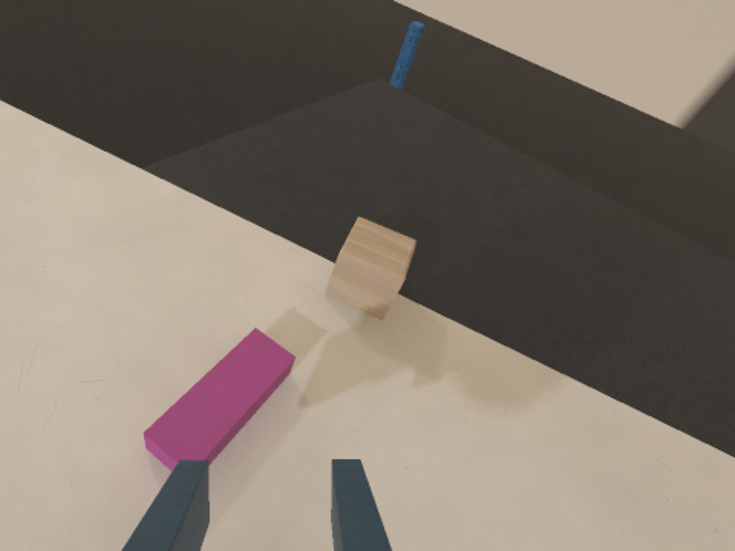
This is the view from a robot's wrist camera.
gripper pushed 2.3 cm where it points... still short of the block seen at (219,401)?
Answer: Yes
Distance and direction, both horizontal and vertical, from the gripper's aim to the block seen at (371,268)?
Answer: Right 4.6 cm, then up 6.2 cm
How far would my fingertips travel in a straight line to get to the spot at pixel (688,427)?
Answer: 25.4 cm
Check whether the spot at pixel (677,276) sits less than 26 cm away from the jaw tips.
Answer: No
